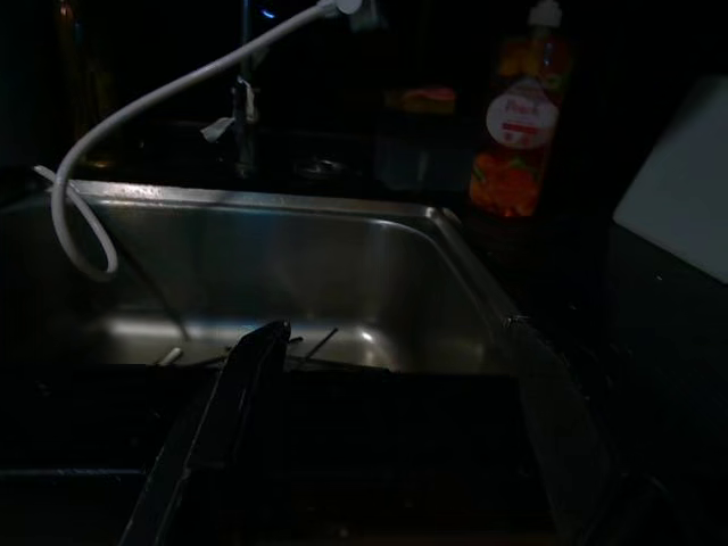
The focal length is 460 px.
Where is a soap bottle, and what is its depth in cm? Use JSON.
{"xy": [535, 63], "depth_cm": 51.8}
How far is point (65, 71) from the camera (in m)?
0.575
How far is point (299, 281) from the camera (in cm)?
67.3
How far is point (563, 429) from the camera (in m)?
0.081
